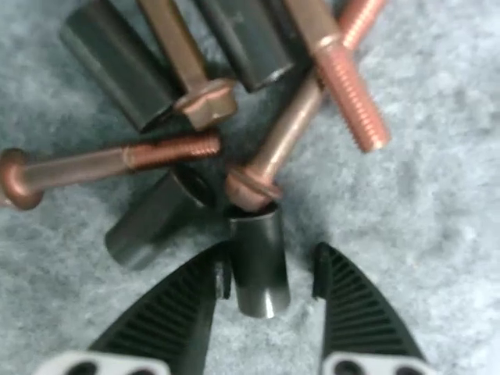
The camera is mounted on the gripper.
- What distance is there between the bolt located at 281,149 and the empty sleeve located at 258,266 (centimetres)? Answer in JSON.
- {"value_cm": 4}
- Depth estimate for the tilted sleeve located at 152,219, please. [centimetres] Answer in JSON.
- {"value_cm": 10}
